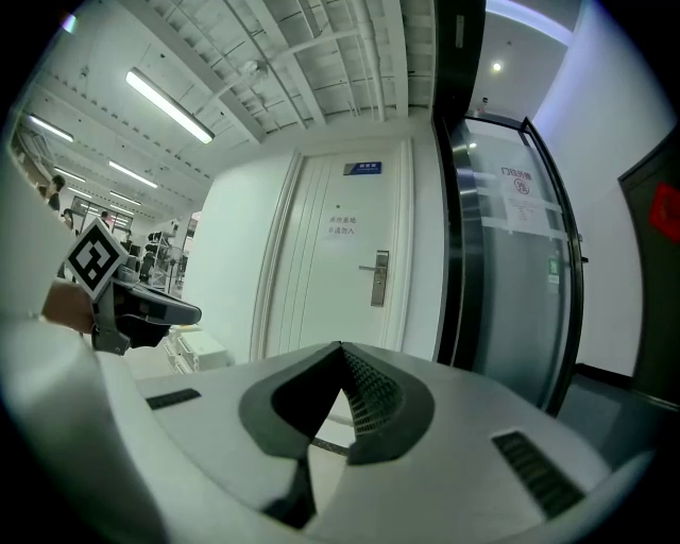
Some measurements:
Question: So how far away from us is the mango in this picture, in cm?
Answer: I can't see the mango here.

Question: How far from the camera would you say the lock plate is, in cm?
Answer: 96.4 centimetres

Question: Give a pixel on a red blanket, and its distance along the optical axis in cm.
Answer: The camera can't see the red blanket from here.

